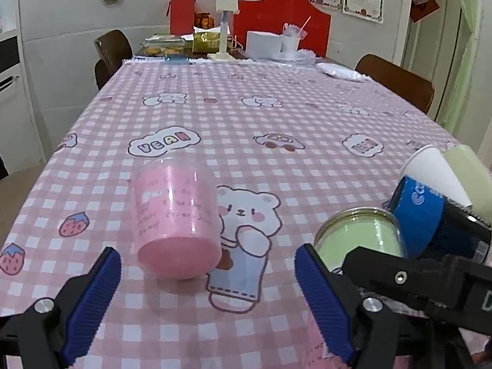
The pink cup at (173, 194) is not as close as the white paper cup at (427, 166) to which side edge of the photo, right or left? right
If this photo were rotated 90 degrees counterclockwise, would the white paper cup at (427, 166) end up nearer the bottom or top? top
